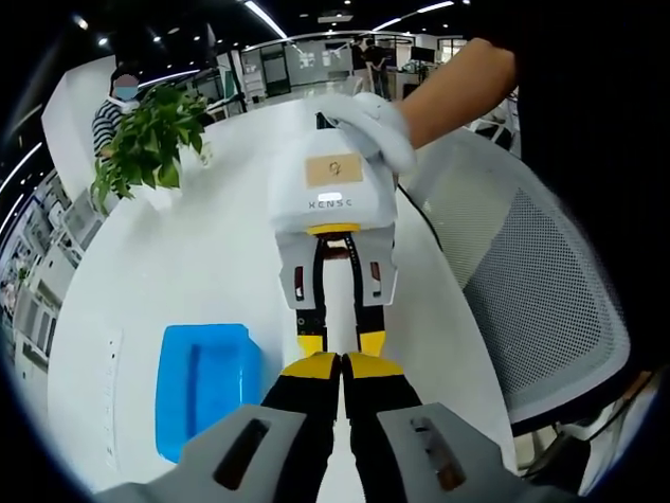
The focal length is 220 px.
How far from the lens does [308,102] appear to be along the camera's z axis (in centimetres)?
123.5

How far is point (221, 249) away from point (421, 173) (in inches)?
15.69

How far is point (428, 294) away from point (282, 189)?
0.767 ft

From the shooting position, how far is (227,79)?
3.973 ft

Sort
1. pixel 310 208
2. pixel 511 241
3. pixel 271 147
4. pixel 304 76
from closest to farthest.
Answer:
1. pixel 310 208
2. pixel 511 241
3. pixel 271 147
4. pixel 304 76

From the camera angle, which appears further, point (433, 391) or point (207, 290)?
point (207, 290)

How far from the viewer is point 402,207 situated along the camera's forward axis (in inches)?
15.10

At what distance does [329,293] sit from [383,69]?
5.115 meters

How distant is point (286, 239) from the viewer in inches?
6.45

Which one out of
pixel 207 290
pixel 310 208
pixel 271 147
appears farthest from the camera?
pixel 271 147

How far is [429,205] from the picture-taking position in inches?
15.14

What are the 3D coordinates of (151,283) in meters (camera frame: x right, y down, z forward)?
(-0.359, 0.062, 0.326)

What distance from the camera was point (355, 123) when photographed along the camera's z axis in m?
0.094

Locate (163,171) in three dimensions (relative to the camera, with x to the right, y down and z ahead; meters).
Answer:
(-0.419, -0.195, 0.400)

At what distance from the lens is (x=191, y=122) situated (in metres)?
0.396

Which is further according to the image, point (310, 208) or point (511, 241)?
point (511, 241)

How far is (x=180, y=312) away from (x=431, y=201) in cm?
47.1

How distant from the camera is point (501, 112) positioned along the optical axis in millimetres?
1282

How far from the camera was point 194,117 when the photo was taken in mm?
399

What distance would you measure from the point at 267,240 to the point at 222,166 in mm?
445

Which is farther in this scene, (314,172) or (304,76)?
(304,76)

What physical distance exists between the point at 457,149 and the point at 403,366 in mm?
342

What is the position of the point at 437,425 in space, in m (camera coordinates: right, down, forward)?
(0.029, 0.049, 0.044)
